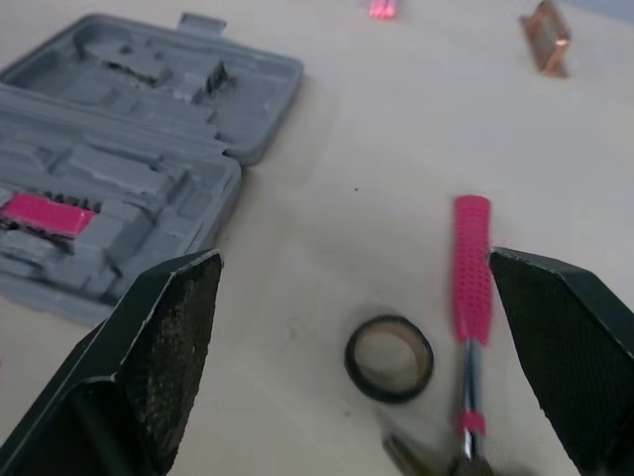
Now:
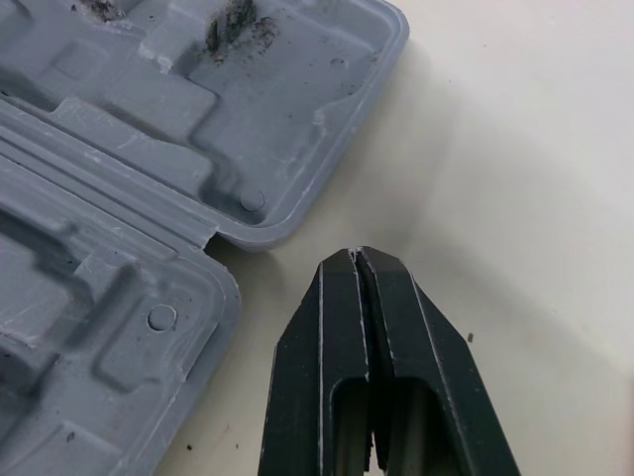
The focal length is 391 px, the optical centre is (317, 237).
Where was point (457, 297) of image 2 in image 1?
[345, 174]
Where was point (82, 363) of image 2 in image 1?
[173, 211]
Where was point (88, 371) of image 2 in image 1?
[176, 213]
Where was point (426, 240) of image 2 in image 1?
[327, 154]
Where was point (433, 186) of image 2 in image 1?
[328, 134]
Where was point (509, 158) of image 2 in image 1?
[368, 118]
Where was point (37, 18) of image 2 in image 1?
[121, 92]
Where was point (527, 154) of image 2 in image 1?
[378, 115]
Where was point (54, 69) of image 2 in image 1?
[133, 111]
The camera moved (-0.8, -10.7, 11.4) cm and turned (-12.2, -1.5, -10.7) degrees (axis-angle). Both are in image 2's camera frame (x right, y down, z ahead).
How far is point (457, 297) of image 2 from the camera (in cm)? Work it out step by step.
Match in image 1: (345, 174)
Lens distortion: small
With the camera's turn undone = (345, 174) rotated by (12.2, 1.5, 10.7) degrees = (377, 92)
Shift in y = 92 − 297 = -205 px
Pixels from centre = 92 − 237 = -145 px
Depth = (focal length × move down − pixels from centre × move ahead) ÷ shift = (391 × (-10.7) − (-145) × 11.4) ÷ (-205) = (-4183.7 − (-1653)) ÷ (-205) = -2530.7 ÷ (-205) = 12.3 cm
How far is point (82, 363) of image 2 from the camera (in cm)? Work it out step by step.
Match in image 1: (173, 211)
Lens distortion: small
With the camera's turn undone = (173, 211) rotated by (12.2, 1.5, 10.7) degrees = (194, 99)
Shift in y = 99 − 363 = -264 px
Pixels from centre = 99 − 237 = -138 px
Depth = (focal length × move down − pixels from centre × move ahead) ÷ shift = (391 × (-10.7) − (-138) × 11.4) ÷ (-264) = (-4183.7 − (-1573.2)) ÷ (-264) = -2610.5 ÷ (-264) = 9.9 cm
